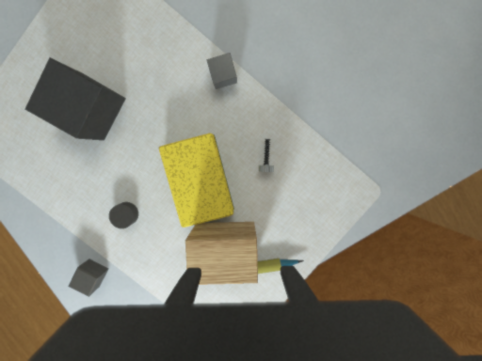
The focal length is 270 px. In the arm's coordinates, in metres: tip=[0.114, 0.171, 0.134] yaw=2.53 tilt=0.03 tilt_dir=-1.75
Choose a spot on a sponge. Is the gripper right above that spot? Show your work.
Sponge: pixel (197, 180)
Where the gripper would land: (241, 194)
Offset right in the picture: about -0.052 m
Offset up in the picture: about 0.022 m
Picture right, in the arm's axes = (cos(yaw), sin(yaw)) = (cos(2.53), sin(2.53)) = (-0.819, 0.574)
Picture up, in the arm's axes = (-sin(yaw), cos(yaw)) = (-0.574, -0.819)
Move = offset right * picture right + offset up * picture up = -0.052 * (-0.819, 0.574) + 0.022 * (-0.574, -0.819) = (0.030, -0.048) m
New position = tip + move = (0.114, 0.171) + (0.030, -0.048) = (0.144, 0.123) m
Distance to move = sqrt(0.030^2 + (-0.048)^2) = 0.057 m
Lined up (within 0.02 m)? 0.057 >= 0.02, so no
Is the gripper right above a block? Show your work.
Block: pixel (223, 252)
Where the gripper would land: (241, 194)
Offset right in the picture: about -0.020 m
Offset up in the picture: about -0.051 m
Picture right, in the arm's axes = (cos(yaw), sin(yaw)) = (cos(2.53), sin(2.53)) = (-0.819, 0.574)
Picture up, in the arm's axes = (-sin(yaw), cos(yaw)) = (-0.574, -0.819)
Move = offset right * picture right + offset up * picture up = -0.020 * (-0.819, 0.574) + (-0.051) * (-0.574, -0.819) = (0.046, 0.030) m
New position = tip + move = (0.114, 0.171) + (0.046, 0.030) = (0.160, 0.201) m
Distance to move = sqrt(0.046^2 + 0.030^2) = 0.055 m
Lined up (within 0.02 m)? 0.055 >= 0.02, so no
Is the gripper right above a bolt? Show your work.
Bolt: pixel (266, 159)
Where the gripper would land: (241, 194)
Offset right in the picture: about 0.031 m
Offset up in the picture: about 0.044 m
Picture right, in the arm's axes = (cos(yaw), sin(yaw)) = (cos(2.53), sin(2.53)) = (-0.819, 0.574)
Picture up, in the arm's axes = (-sin(yaw), cos(yaw)) = (-0.574, -0.819)
Move = offset right * picture right + offset up * picture up = 0.031 * (-0.819, 0.574) + 0.044 * (-0.574, -0.819) = (-0.051, -0.018) m
New position = tip + move = (0.114, 0.171) + (-0.051, -0.018) = (0.063, 0.153) m
Distance to move = sqrt((-0.051)^2 + (-0.018)^2) = 0.054 m
Lined up (within 0.02 m)? 0.054 >= 0.02, so no
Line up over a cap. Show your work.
Cap: pixel (123, 214)
Where the gripper would land: (241, 194)
Offset right in the picture: about -0.147 m
Offset up in the picture: about -0.021 m
Picture right, in the arm's axes = (cos(yaw), sin(yaw)) = (cos(2.53), sin(2.53)) = (-0.819, 0.574)
Picture up, in the arm's axes = (-sin(yaw), cos(yaw)) = (-0.574, -0.819)
Move = offset right * picture right + offset up * picture up = -0.147 * (-0.819, 0.574) + (-0.021) * (-0.574, -0.819) = (0.132, -0.067) m
New position = tip + move = (0.114, 0.171) + (0.132, -0.067) = (0.246, 0.104) m
Distance to move = sqrt(0.132^2 + (-0.067)^2) = 0.148 m
Already lined up (within 0.02 m)? 0.148 >= 0.02, so no
